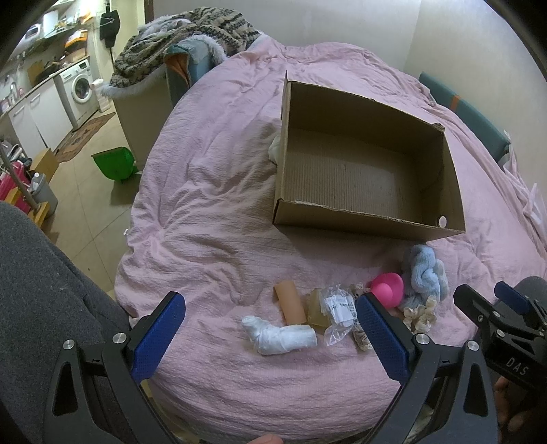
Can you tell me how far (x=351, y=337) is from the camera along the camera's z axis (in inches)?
8.08

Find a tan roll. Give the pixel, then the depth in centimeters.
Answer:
[290,302], 22.0 centimeters

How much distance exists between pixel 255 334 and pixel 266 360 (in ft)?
0.115

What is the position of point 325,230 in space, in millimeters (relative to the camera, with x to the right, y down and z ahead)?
(75, -2, 283)

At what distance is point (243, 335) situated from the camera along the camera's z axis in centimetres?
20.4

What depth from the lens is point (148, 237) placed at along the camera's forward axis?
10.96 inches

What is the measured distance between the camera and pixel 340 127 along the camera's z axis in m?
0.312

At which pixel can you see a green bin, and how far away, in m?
(114, 165), 0.843 m

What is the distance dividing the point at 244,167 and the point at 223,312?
0.232 meters

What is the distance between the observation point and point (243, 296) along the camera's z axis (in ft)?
0.759

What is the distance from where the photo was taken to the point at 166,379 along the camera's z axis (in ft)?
0.527

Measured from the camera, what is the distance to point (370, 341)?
8.8 cm

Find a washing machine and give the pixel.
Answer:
(80, 85)

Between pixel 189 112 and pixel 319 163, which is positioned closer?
pixel 319 163

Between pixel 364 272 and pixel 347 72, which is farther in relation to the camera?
pixel 347 72

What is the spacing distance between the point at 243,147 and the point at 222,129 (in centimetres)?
7.2

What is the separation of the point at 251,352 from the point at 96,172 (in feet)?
4.986

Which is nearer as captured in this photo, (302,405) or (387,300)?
(302,405)

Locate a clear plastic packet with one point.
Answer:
(336, 309)

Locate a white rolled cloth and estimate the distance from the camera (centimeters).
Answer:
(278, 336), 18.4 centimeters

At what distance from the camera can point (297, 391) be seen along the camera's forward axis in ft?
0.535

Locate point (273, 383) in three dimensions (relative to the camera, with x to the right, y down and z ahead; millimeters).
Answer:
(2, 149, 169)
